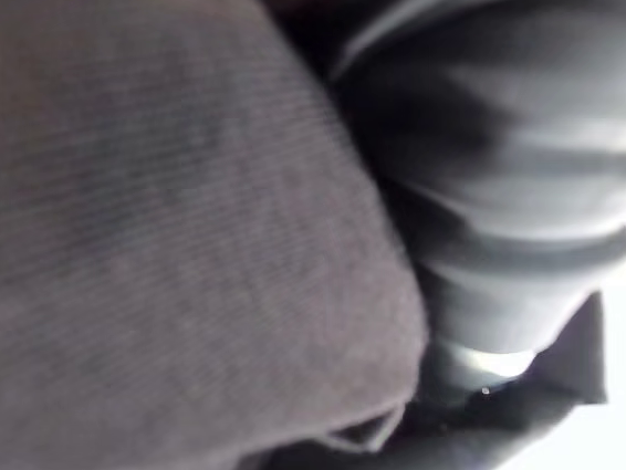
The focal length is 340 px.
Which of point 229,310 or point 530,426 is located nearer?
point 229,310

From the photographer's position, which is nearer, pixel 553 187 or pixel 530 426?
pixel 553 187

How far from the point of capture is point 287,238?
0.211 ft

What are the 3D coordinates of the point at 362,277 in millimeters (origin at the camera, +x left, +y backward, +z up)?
(-10, -70, -9)

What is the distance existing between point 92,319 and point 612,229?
90 millimetres

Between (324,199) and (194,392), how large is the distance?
0.140ft

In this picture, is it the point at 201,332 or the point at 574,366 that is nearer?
the point at 201,332

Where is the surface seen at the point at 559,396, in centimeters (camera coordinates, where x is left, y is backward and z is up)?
(-6.5, -8.5, -4.2)

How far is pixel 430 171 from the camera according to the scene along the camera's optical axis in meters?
0.07

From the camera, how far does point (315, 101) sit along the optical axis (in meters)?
0.07

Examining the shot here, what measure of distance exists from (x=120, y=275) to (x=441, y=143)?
0.06m

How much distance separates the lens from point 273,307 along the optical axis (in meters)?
0.06

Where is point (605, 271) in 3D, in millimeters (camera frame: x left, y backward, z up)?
(-58, -65, -7)

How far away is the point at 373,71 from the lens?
66 millimetres

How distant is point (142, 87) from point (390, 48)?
0.04m

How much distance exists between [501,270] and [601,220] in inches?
0.73

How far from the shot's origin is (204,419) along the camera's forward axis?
2.43 inches

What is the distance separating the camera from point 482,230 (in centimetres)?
7.0

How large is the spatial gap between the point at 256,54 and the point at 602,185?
0.06m

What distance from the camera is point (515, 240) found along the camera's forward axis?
0.07 metres

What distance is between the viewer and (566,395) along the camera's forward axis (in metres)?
0.09
